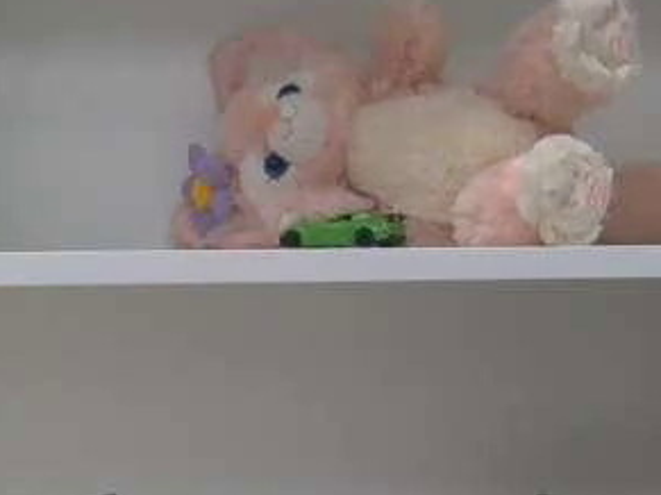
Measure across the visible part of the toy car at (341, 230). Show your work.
Real size ≈ 7.7 cm
Edges: (284, 232), (404, 228)
Apparent size = √((404 − 284)² + (232 − 228)²) = 120 px
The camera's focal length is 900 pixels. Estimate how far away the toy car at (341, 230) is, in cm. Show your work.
Depth = focal length × real size / apparent size = 900 × 7.7 / 120 = 57.8 cm
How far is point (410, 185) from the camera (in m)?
0.606
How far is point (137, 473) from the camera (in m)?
0.726
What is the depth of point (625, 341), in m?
0.748
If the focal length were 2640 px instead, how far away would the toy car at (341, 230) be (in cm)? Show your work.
Depth = focal length × real size / apparent size = 2640 × 7.7 / 120 = 169.4 cm
